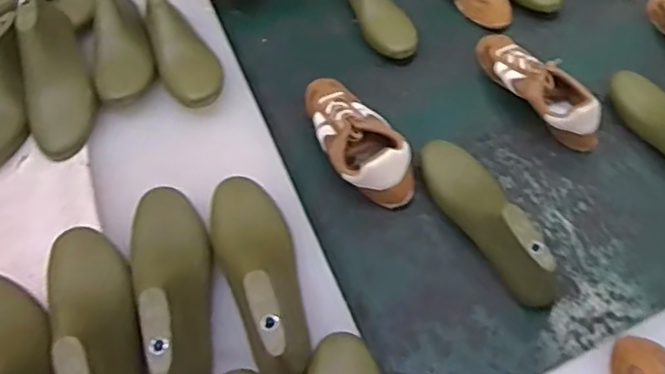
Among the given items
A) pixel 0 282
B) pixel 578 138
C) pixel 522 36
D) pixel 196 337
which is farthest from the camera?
pixel 522 36

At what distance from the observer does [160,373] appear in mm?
633

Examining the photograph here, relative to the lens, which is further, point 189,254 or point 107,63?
point 107,63

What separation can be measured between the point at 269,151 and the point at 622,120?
53.1cm

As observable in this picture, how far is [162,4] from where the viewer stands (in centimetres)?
93.9

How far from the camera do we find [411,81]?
0.980 m

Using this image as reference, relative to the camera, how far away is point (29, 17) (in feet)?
2.910

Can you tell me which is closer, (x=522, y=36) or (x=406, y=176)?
(x=406, y=176)

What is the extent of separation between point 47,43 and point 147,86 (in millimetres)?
145

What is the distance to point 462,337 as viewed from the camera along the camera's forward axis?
755 millimetres

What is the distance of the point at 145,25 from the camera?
0.967m

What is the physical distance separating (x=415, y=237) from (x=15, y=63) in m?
0.597

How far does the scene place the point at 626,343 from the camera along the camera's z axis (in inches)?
25.83

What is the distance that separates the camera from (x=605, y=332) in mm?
715

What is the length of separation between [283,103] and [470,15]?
380mm

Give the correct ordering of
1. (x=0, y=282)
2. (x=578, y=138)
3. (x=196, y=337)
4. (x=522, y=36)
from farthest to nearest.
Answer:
(x=522, y=36), (x=578, y=138), (x=0, y=282), (x=196, y=337)

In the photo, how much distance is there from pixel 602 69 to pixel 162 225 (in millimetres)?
693

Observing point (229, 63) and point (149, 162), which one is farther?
point (229, 63)

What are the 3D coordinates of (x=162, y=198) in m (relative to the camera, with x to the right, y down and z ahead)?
(-0.199, 0.010, 0.782)

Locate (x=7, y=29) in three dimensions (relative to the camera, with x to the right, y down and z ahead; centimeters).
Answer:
(-45.3, -22.8, 91.3)

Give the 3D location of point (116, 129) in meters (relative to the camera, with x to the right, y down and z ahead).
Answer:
(-0.290, -0.084, 0.882)

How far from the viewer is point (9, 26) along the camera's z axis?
3.018 feet

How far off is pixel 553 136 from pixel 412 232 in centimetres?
26.4
